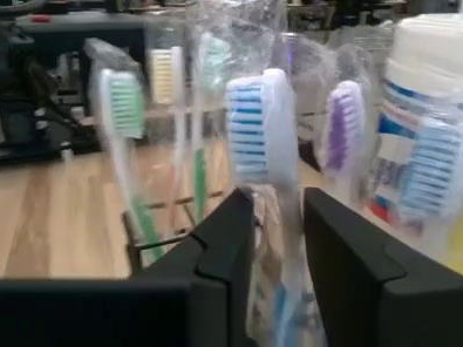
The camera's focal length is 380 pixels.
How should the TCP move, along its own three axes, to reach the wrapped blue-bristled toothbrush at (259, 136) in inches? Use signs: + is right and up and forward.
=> (-0.2, 0.9, -0.4)
